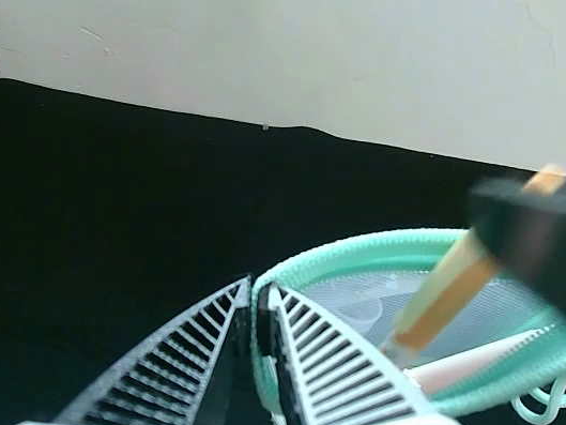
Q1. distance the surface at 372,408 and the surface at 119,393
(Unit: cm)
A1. 4.8 centimeters.

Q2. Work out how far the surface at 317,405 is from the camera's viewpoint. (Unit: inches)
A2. 3.5 inches.

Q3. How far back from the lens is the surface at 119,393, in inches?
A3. 3.7 inches.

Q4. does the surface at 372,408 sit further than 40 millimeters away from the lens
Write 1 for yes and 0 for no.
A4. 1

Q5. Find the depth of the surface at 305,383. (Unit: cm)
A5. 9.6 centimeters.

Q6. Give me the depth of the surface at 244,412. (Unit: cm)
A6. 26.9 centimeters.

